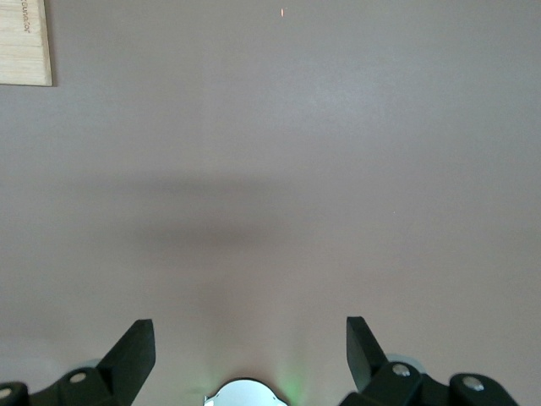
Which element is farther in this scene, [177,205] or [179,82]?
[177,205]

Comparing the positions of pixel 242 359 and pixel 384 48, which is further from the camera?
pixel 242 359

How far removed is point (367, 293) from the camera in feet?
2.162

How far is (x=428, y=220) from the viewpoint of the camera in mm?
623

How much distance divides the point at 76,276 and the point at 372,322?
0.621 metres

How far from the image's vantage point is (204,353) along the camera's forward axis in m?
0.701

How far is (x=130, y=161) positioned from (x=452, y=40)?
616 millimetres

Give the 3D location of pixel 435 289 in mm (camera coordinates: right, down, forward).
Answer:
(327, 171, 652)

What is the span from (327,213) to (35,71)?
594 millimetres

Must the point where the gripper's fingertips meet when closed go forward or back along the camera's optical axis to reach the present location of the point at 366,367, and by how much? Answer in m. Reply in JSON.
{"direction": "back", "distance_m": 0.046}

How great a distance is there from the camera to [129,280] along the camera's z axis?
2.202ft

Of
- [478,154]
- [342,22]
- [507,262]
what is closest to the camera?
[342,22]

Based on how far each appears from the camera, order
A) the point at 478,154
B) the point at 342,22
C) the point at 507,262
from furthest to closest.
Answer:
1. the point at 507,262
2. the point at 478,154
3. the point at 342,22

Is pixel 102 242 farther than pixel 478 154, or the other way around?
pixel 102 242

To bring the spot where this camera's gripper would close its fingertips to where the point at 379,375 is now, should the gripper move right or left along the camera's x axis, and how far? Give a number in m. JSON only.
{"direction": "right", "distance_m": 0.045}

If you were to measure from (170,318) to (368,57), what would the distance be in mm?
637

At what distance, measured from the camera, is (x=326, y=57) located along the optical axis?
0.569 m

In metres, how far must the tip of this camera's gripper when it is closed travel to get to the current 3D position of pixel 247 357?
0.601

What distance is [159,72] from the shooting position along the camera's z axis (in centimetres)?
58.5

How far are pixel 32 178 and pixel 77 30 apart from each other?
29.3cm

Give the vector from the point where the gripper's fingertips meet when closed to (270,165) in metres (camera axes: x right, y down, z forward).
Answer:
(0.006, -0.133, 0.449)

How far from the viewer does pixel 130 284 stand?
0.674m

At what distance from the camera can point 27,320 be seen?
700mm

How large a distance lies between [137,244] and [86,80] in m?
0.319

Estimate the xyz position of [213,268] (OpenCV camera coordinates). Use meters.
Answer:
(-0.119, 0.129, 0.660)

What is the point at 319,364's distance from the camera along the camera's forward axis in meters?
0.697

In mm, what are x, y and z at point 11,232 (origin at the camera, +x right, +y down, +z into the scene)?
(-530, 57, 658)
